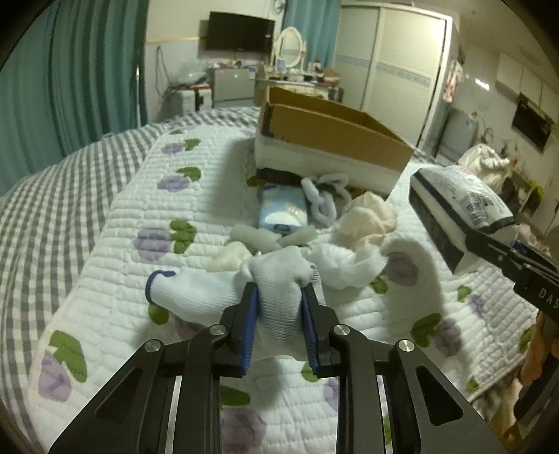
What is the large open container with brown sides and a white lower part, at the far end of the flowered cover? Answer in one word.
Box
camera to the cream cloth @ (367, 220) distance pls
From where the picture was taken, the cream cloth @ (367, 220) is about 7.8 inches away.
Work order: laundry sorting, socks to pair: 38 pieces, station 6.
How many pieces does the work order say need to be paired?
The work order says 38 pieces need to be paired.
how far away is the box @ (332, 139) from the cream cloth @ (367, 220)
The distance from the cream cloth @ (367, 220) to the box @ (332, 139) is 4.3 inches.
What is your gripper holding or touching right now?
Your black gripper fingers are gripping a piece of white cloth.
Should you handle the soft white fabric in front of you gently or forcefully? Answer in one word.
Gently
